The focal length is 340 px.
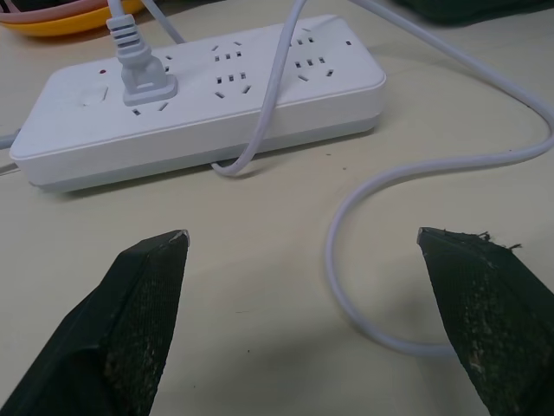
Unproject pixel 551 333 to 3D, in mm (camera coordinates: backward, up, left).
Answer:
(-56, -21, -46)

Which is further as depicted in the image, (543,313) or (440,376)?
(440,376)

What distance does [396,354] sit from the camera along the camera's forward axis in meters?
0.110

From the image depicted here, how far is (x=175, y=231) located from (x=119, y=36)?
112 millimetres

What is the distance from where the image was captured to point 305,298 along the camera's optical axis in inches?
5.01

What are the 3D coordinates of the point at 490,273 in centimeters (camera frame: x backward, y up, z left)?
(-6.9, -1.3, -4.4)

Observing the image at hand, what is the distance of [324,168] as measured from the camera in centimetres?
17.4

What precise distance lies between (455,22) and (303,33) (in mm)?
133

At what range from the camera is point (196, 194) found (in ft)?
0.568

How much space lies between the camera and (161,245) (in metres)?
0.082

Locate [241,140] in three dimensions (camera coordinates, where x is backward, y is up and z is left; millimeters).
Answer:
(-172, 34, 18)

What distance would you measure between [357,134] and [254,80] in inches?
2.47

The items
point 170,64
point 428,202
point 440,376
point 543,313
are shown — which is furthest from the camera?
point 170,64

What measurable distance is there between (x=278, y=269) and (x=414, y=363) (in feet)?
0.190

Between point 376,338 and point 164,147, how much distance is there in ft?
0.417

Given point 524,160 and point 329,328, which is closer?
point 329,328

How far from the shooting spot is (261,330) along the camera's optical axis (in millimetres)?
120

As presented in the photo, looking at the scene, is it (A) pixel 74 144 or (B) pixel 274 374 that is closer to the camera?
(B) pixel 274 374

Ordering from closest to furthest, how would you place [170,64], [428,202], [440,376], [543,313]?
[543,313]
[440,376]
[428,202]
[170,64]

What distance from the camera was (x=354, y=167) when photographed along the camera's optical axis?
0.172 m

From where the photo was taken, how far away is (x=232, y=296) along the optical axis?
128mm

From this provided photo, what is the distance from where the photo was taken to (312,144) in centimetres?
18.8

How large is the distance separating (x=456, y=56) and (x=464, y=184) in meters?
0.107
